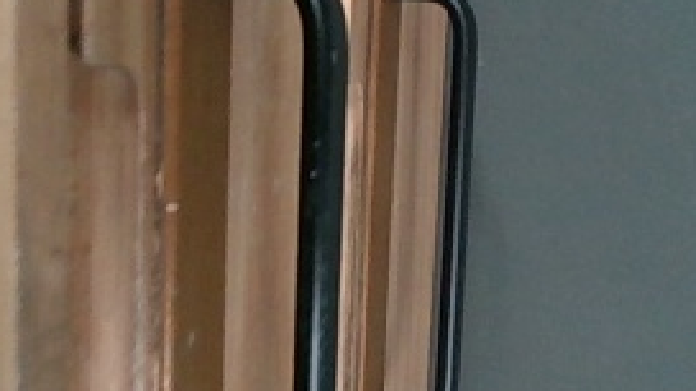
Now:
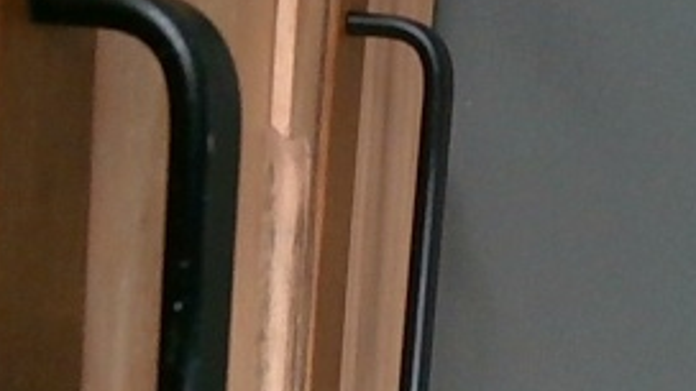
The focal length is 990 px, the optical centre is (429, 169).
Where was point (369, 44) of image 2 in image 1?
[404, 7]
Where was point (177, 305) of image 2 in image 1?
[312, 173]
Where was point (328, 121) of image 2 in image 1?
[377, 69]
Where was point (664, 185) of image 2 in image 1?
[654, 127]
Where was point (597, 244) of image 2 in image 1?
[598, 180]
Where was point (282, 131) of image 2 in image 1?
hidden
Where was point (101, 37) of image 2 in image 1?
out of view
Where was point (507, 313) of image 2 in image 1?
[522, 244]
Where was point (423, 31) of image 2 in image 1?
out of view
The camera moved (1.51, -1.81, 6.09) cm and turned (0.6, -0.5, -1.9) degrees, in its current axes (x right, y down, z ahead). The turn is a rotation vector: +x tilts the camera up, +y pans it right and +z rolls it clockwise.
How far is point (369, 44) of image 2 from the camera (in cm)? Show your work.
Same point in image 1: (404, 7)
Lens distortion: small
Corrected for the turn = (404, 7) rotated by (-0.6, 0.5, 1.9) degrees = (418, 17)
Disparity in x = 418 - 369 = 49 px
Pixels from centre = 418 - 429 = -11 px
Depth = (focal length * move right - pixels from centre * move ahead) / disparity = (990 * 1.51 - (-11) * 6.09) / 49 = (1494.9 - (-66.99)) / 49 = 1561.89 / 49 = 31.9 cm
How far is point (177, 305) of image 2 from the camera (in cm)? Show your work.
Same point in image 1: (312, 173)
Lens distortion: small
Corrected for the turn = (312, 173) rotated by (-0.6, 0.5, 1.9) degrees = (321, 180)
Disparity in x = 321 - 177 = 144 px
Pixels from centre = 321 - 429 = -108 px
Depth = (focal length * move right - pixels from centre * move ahead) / disparity = (990 * 1.51 - (-108) * 6.09) / 144 = (1494.9 - (-657.72)) / 144 = 2152.62 / 144 = 14.9 cm
